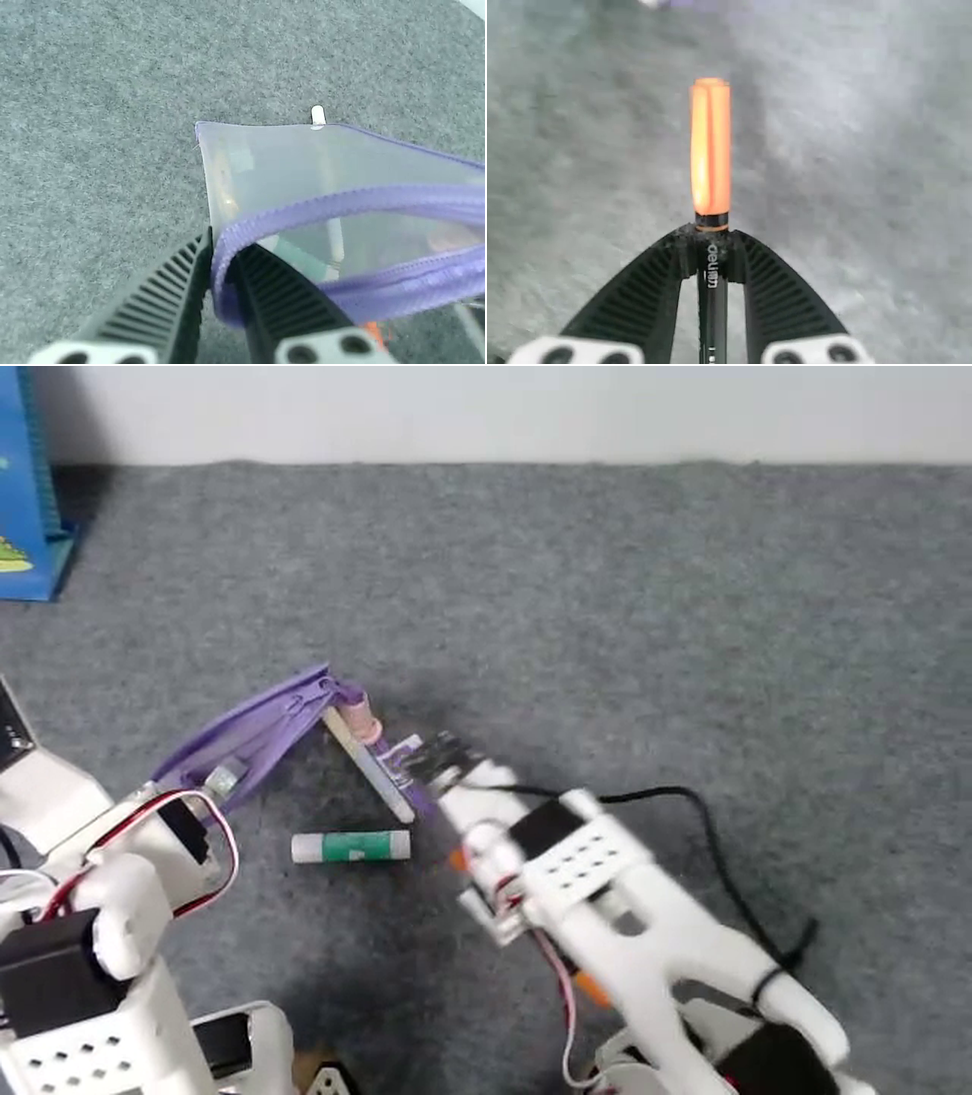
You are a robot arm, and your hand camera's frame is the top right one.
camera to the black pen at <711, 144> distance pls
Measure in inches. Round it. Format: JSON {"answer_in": 4}
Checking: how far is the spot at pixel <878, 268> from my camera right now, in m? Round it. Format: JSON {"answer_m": 0.15}
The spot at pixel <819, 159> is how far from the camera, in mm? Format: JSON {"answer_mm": 139}
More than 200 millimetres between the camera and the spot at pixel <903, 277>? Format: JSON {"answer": false}
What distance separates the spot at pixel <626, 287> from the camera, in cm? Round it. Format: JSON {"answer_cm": 9}
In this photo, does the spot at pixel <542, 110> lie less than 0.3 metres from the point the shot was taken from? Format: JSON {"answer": true}
